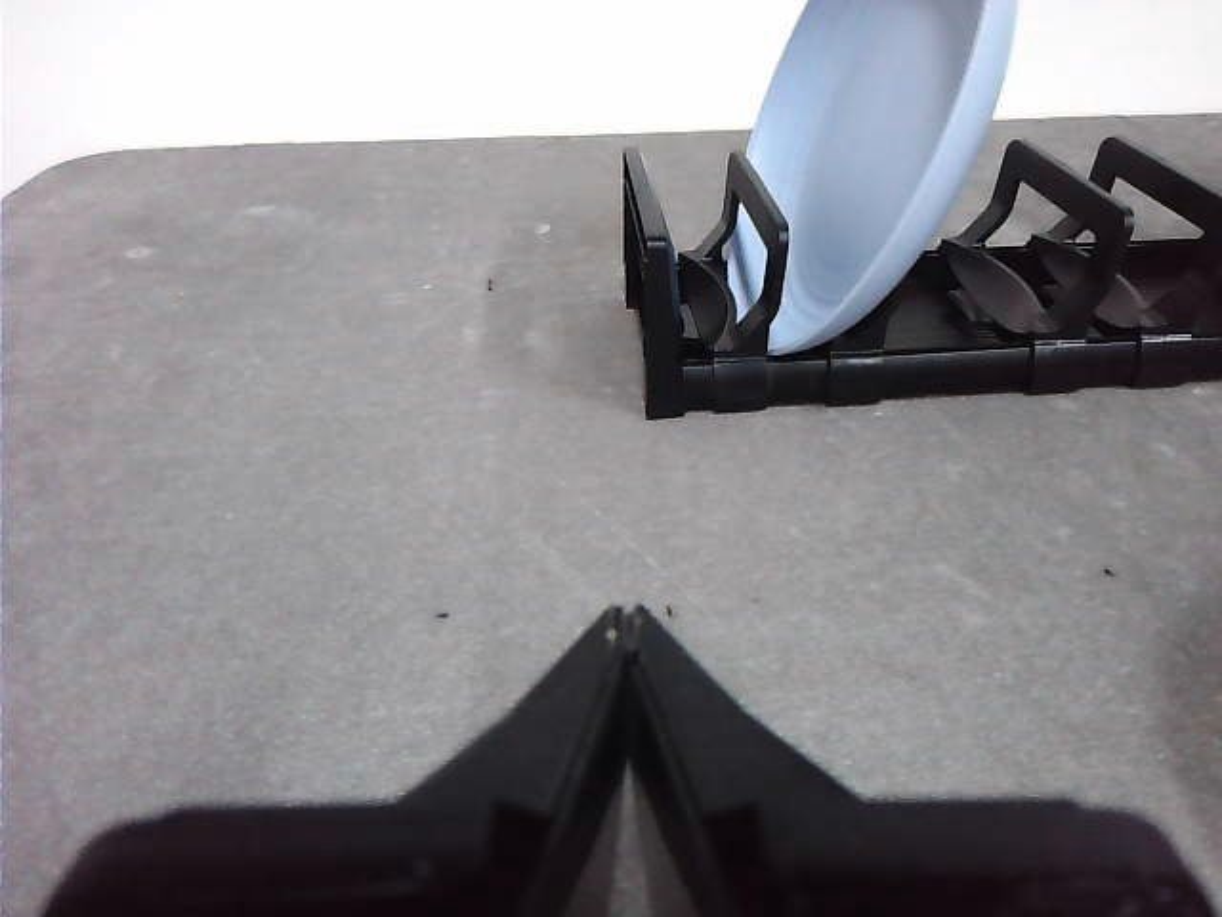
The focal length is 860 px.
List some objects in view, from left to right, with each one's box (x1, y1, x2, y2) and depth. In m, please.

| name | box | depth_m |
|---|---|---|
| black dish rack | [622, 138, 1222, 418] | 0.372 |
| light blue plate | [727, 0, 1018, 353] | 0.379 |

